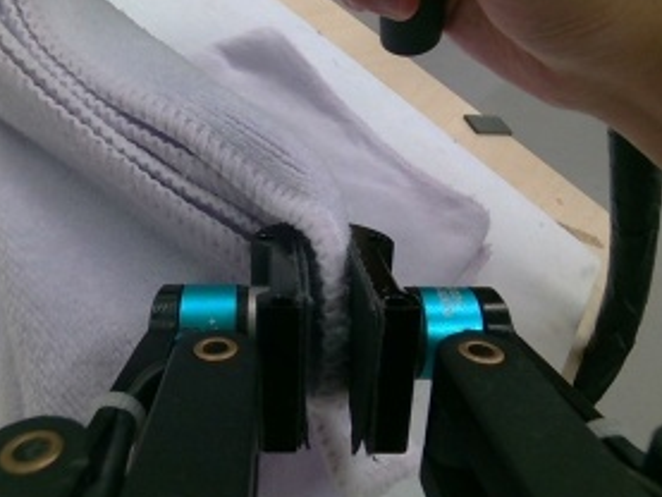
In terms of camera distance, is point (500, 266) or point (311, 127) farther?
point (500, 266)

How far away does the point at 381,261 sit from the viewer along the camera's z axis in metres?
0.098

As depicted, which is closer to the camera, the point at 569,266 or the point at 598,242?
the point at 569,266

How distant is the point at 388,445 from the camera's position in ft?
0.283

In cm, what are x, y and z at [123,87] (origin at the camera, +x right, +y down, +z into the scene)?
(-5.0, -3.9, 11.9)

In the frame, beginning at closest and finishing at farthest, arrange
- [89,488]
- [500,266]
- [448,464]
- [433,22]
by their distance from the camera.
[89,488] < [448,464] < [433,22] < [500,266]

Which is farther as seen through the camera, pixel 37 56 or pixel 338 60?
pixel 338 60

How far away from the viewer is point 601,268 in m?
0.346

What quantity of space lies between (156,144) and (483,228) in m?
0.196

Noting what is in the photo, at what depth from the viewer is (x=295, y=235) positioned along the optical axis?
107mm

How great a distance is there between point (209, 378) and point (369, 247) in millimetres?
51

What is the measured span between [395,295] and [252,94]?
0.664 feet

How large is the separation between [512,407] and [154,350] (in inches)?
1.97

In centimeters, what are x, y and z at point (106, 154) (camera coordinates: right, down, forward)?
(-4.9, -2.0, 10.7)

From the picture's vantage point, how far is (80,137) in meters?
0.107

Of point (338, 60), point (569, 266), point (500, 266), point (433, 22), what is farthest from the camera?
point (338, 60)

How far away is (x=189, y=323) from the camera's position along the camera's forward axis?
82 millimetres

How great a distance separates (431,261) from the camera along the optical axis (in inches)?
9.53

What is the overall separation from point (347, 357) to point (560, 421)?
42 mm

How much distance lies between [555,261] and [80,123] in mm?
290

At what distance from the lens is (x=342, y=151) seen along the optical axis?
262 millimetres

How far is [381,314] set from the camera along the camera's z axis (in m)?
0.081

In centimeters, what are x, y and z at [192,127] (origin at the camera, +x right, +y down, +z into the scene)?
(-3.2, -2.8, 11.6)
